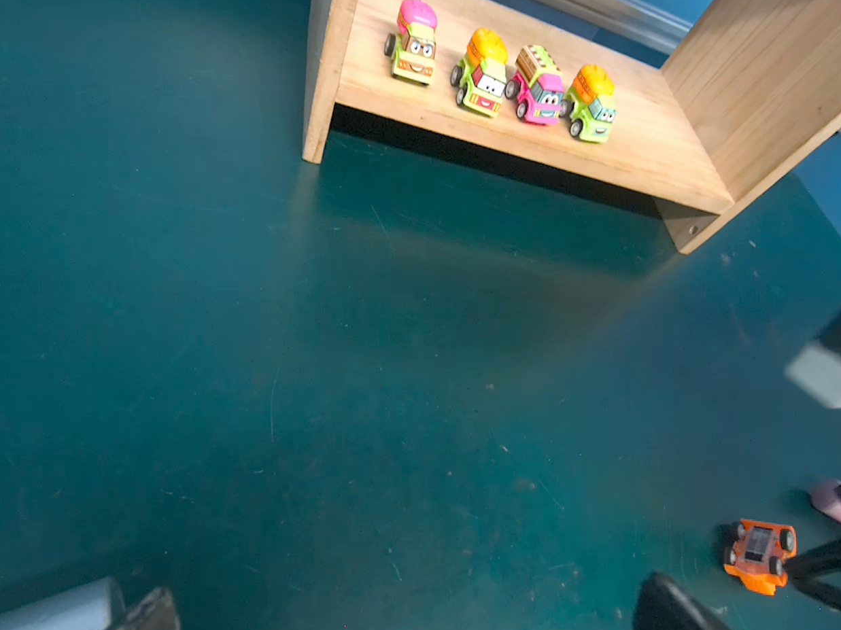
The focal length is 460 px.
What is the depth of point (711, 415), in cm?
36.1
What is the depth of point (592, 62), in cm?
45.3
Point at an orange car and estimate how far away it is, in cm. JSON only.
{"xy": [759, 553], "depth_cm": 27.5}
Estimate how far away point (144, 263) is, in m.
0.255
